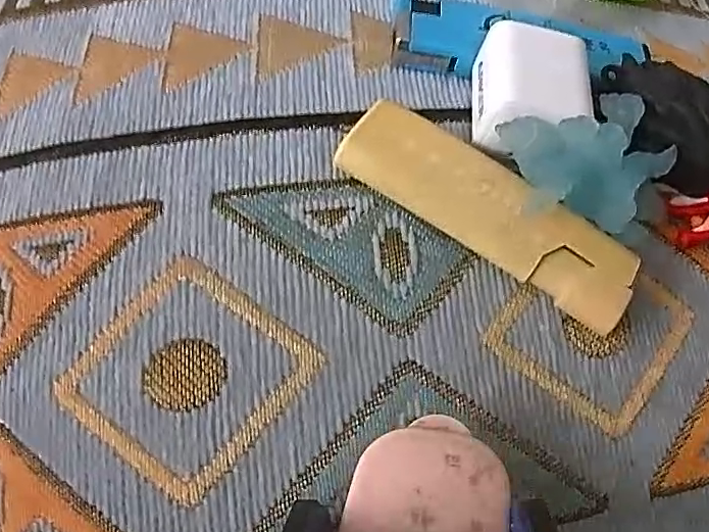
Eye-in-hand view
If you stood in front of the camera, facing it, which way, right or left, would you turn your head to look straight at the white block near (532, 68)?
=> left
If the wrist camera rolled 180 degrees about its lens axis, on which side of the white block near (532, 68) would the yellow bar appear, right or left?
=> right
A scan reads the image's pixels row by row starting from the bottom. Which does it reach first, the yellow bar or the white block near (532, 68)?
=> the yellow bar
